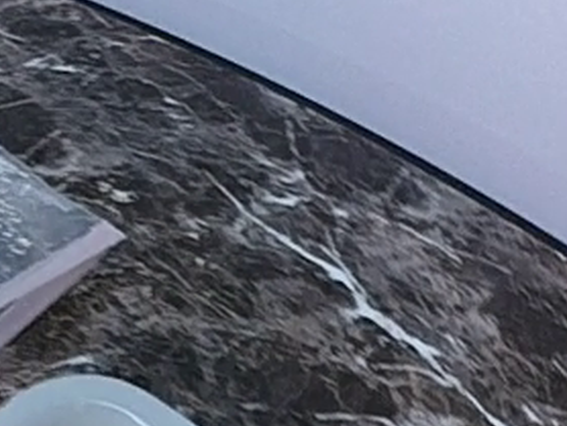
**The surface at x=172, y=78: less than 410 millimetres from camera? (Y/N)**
N

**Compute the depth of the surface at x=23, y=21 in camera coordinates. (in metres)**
0.587 metres

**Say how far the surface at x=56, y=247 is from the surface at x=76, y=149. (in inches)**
3.8 inches

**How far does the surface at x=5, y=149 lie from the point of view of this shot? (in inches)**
18.3 inches

